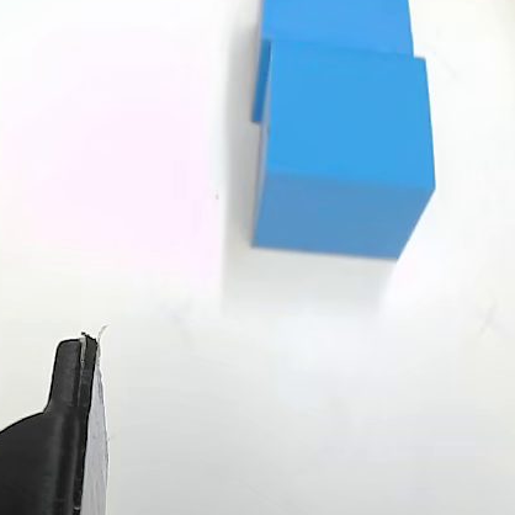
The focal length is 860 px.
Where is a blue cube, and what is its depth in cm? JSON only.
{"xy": [348, 152], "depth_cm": 24.4}
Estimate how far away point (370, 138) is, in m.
0.246
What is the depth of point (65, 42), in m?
0.329
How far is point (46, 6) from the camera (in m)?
0.338
